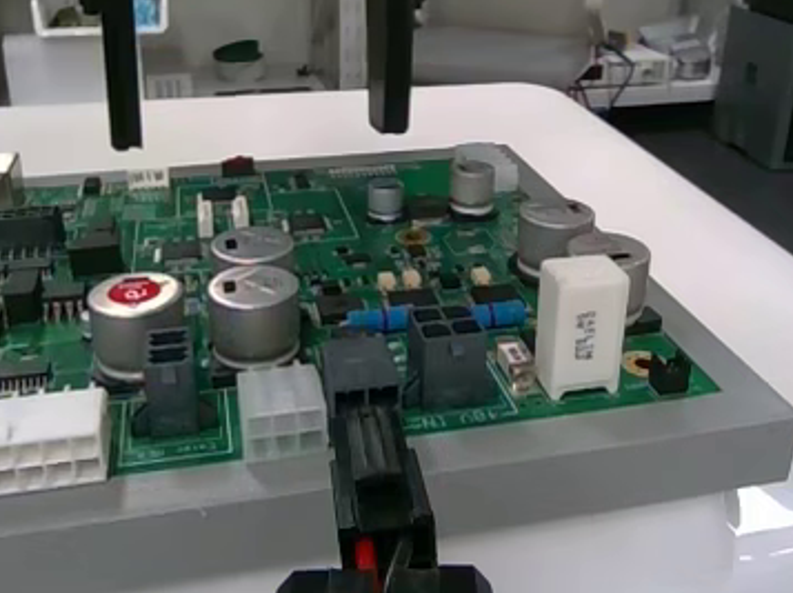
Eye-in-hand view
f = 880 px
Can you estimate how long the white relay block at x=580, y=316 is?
1.0 inches.
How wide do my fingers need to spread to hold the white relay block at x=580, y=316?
0.6 inches.
